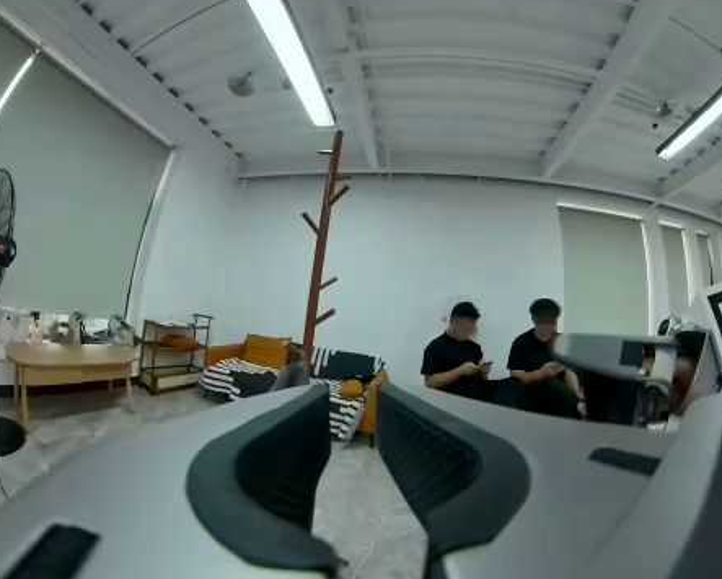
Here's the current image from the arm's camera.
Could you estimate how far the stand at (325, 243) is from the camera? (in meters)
0.767 m
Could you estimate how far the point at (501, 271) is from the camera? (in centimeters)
233.0 cm
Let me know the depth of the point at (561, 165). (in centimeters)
213.9 cm
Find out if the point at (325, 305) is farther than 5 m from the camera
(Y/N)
N
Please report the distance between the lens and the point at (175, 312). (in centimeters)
226.8 cm
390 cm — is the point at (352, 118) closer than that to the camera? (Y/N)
Y
